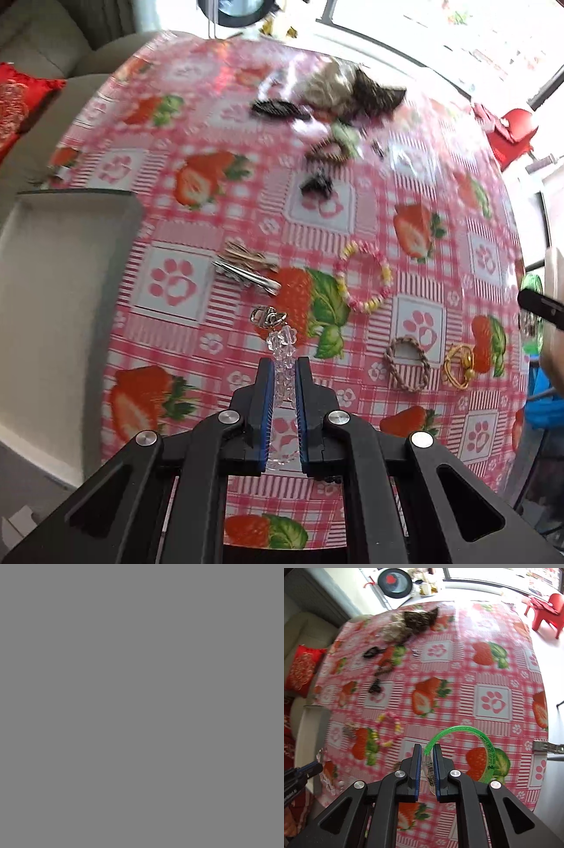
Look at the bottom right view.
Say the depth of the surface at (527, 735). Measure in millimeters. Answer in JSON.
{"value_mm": 185}
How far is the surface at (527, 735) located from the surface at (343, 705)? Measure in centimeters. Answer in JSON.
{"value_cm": 45.3}
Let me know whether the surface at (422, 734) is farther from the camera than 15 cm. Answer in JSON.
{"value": true}
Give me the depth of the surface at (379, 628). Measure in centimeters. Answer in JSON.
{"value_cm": 42.7}
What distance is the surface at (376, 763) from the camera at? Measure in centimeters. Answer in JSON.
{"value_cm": 24.9}
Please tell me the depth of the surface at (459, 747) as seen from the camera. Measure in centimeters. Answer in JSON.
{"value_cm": 21.5}
